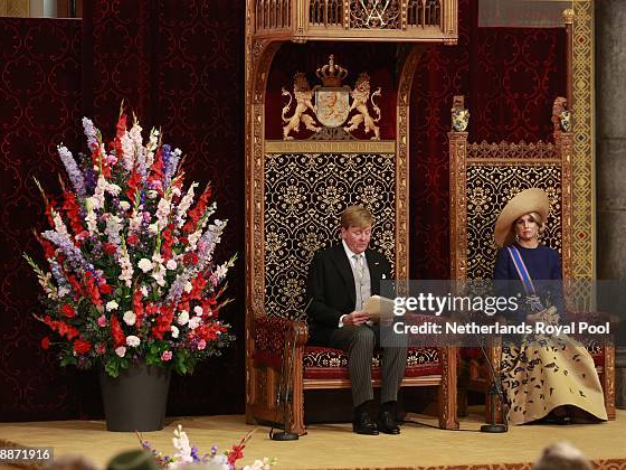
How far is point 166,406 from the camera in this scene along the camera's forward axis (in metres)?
12.1

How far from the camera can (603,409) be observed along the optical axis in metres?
11.8

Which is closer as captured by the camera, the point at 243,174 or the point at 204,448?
the point at 204,448

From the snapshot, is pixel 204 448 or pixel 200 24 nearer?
pixel 204 448

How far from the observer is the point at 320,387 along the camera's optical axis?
11.2 meters

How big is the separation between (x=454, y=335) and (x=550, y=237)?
102cm

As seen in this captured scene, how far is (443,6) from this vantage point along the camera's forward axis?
1149 centimetres

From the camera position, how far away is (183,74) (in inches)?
492

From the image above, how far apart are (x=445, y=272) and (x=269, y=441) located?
7.91 feet

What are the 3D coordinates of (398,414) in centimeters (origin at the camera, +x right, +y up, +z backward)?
(44, -92, -1220)

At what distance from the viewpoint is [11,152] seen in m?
12.1

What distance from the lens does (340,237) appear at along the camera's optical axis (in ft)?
39.7

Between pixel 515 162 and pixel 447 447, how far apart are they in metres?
2.41

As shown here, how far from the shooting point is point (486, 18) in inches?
530

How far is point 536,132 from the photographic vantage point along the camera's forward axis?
13172 mm

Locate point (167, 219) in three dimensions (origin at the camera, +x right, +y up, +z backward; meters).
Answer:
(-0.69, 0.07, -11.23)

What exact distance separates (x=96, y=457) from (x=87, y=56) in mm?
3005

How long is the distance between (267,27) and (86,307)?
165 centimetres

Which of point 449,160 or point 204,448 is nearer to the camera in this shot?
point 204,448

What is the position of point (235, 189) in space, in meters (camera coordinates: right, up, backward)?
(-0.41, 0.24, -12.62)

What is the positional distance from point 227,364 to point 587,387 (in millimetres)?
2019
